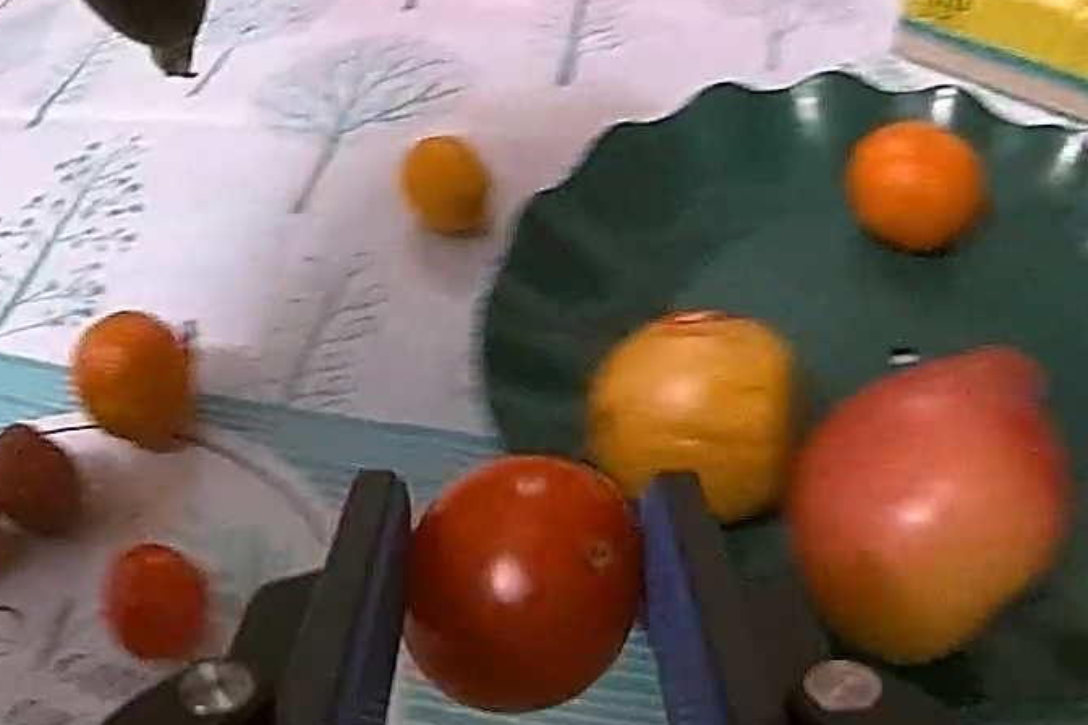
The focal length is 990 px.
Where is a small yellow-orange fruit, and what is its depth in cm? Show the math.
Location: (446, 182)
Edge pixels: (446, 135), (446, 238)
Apparent size = 238 − 135 = 103 px
Physical size ≈ 3.6 cm
Depth = focal length × physical size ÷ apparent size = 990 × 3.6 ÷ 103 = 34.6 cm
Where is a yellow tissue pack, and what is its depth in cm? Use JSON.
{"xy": [1056, 7], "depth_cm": 35.1}
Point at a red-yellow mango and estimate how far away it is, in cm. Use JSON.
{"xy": [925, 521], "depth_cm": 18.4}
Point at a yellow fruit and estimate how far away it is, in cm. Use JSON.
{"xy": [688, 413], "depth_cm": 22.1}
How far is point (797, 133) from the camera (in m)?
0.348
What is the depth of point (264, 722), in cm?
7.3
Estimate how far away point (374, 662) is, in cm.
8.9
